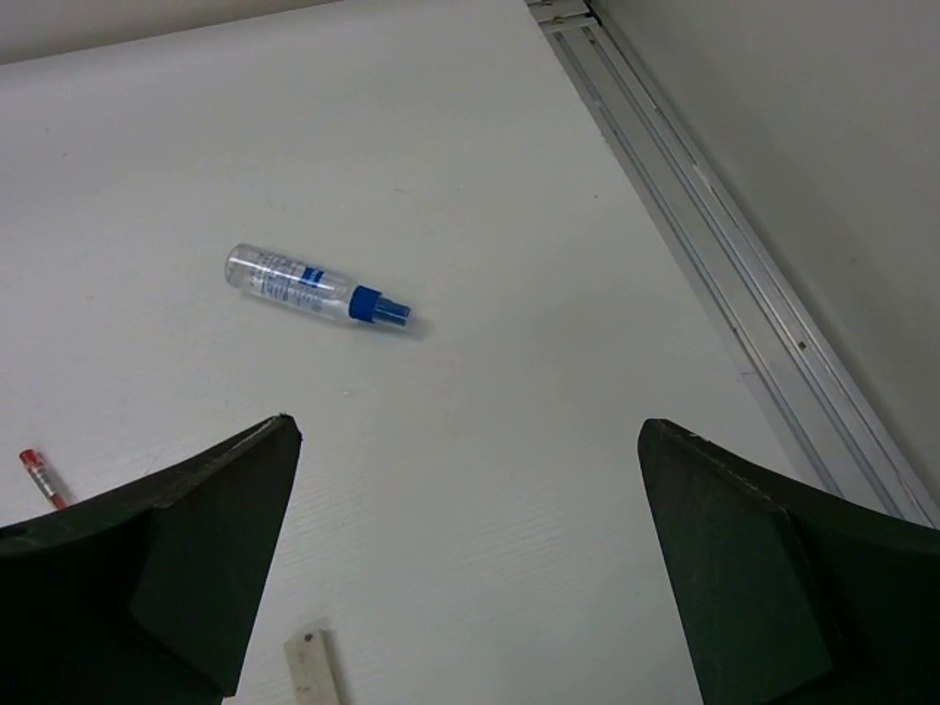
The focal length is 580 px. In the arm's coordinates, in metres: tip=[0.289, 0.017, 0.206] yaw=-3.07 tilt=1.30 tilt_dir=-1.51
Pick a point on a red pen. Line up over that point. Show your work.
Red pen: pixel (34, 463)
Going straight down, the gripper lands at: (461, 540)
Gap right in the image ≈ -0.258 m
Gap up in the image ≈ 0.042 m
Image right, in the arm's axes = (cos(yaw), sin(yaw)) = (cos(-3.07), sin(-3.07)) = (-0.997, -0.072)
Image up, in the arm's axes = (-sin(yaw), cos(yaw)) = (0.072, -0.997)
Move = gap right × image right + gap up × image up = -0.258 × (-0.997, -0.072) + 0.042 × (0.072, -0.997) = (0.260, -0.023) m
Target = tip + move = (0.289, 0.017) + (0.260, -0.023) = (0.549, -0.006) m
Length of the move = √(0.260² + (-0.023)²) = 0.261 m
Already lined up (within 0.02 m)? 0.261 ≥ 0.02, so no
